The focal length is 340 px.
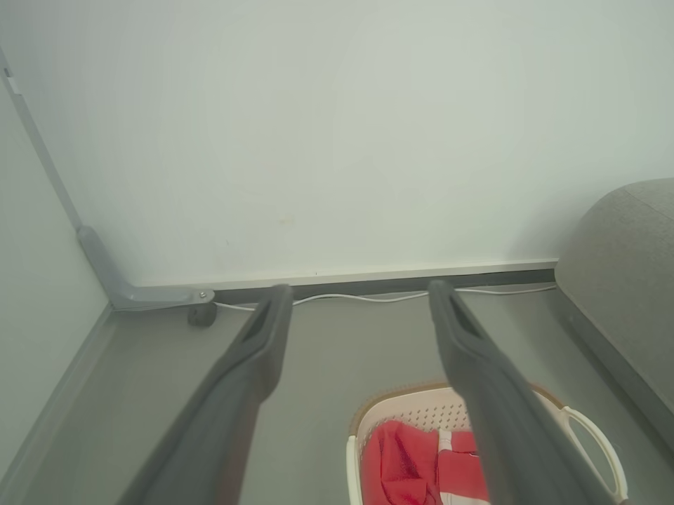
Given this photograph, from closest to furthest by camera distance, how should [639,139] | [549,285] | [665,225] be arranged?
[665,225], [639,139], [549,285]

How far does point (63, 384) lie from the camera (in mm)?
603

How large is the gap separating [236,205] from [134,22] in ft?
1.047

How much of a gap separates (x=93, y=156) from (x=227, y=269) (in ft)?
1.051

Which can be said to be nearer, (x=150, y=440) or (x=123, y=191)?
(x=150, y=440)

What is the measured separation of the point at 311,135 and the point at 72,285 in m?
0.513

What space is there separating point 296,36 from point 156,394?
0.663 m

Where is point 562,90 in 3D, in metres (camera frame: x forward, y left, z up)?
(0.598, -0.412, 0.300)

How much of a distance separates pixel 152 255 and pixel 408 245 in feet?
1.838

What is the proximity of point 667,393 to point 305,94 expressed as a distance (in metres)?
0.731

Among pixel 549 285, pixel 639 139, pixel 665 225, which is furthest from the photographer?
pixel 549 285

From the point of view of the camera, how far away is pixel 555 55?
566mm

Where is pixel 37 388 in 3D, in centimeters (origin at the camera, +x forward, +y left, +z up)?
(55.0, 47.1, -21.4)

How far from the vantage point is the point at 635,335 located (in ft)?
1.623

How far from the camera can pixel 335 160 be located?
0.660 metres

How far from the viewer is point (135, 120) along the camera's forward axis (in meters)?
0.601

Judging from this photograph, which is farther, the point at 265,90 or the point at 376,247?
the point at 376,247

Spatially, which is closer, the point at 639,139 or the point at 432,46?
the point at 432,46

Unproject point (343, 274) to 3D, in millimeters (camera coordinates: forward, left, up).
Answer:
(813, -18, -51)

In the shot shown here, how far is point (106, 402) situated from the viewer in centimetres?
63.9

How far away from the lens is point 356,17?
0.531 meters

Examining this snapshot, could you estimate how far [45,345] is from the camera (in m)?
0.576

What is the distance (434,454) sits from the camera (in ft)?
1.502
